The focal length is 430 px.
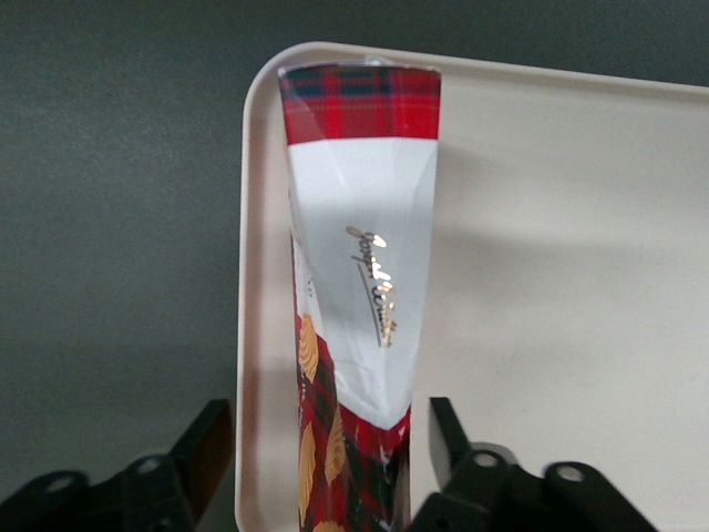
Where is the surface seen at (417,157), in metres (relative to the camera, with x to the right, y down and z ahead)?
(0.015, -0.029, 0.110)

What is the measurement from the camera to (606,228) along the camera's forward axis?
0.745ft

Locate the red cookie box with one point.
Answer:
(360, 277)

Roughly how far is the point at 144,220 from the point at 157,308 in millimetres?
43

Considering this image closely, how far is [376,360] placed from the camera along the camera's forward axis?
0.372 feet

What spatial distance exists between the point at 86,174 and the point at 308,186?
5.48 inches

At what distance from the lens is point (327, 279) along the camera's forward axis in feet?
0.373

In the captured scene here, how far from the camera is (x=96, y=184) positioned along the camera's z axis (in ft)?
0.641

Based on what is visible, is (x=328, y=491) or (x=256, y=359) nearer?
(x=328, y=491)

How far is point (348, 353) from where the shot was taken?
0.378ft

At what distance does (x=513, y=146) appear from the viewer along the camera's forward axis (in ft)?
0.700

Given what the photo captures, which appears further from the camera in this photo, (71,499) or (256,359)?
(256,359)

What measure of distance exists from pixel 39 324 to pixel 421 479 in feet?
0.695

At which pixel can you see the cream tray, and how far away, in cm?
[554, 277], 22.9 cm

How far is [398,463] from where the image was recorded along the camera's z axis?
0.120 meters

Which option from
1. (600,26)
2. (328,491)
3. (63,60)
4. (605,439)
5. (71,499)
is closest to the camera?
(71,499)

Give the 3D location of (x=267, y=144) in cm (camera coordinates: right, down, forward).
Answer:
(-4.2, -6.0, 20.1)

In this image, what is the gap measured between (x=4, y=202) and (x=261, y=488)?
0.610 ft

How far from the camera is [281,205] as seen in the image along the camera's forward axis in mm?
206
